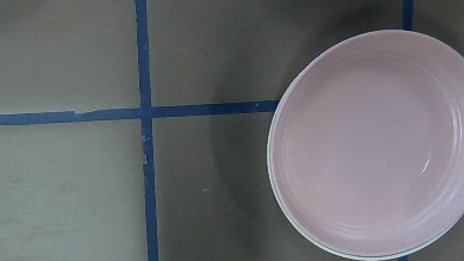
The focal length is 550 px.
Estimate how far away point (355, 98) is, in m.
0.502
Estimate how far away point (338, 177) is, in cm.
51.1
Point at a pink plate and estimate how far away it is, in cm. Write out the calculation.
Position in the image: (381, 138)
Opposite edges: (305, 68), (457, 220)
Span in the image = √((457 − 305)² + (220 − 68)²) = 215 px
True span ≈ 20.0 cm
Depth = focal length × true span / span in the image = 550 × 20.0 / 215 = 51.2 cm
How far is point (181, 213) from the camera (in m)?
0.514
